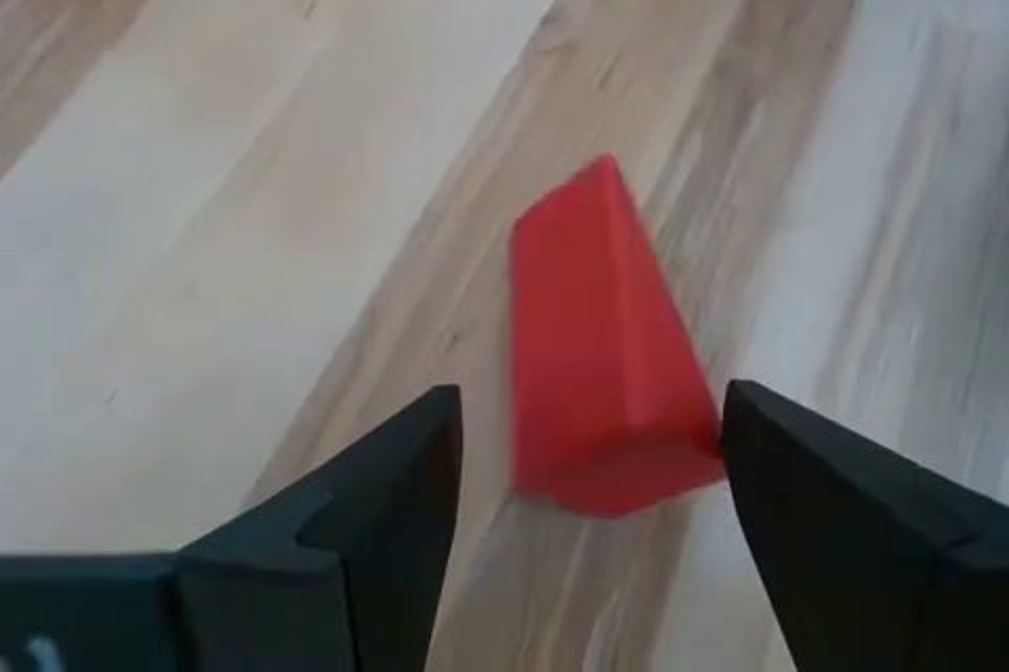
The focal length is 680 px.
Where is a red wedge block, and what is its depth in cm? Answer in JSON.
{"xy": [595, 339], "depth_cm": 11.8}
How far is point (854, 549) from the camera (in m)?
0.070
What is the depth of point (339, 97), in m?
0.163
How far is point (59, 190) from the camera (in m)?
0.151
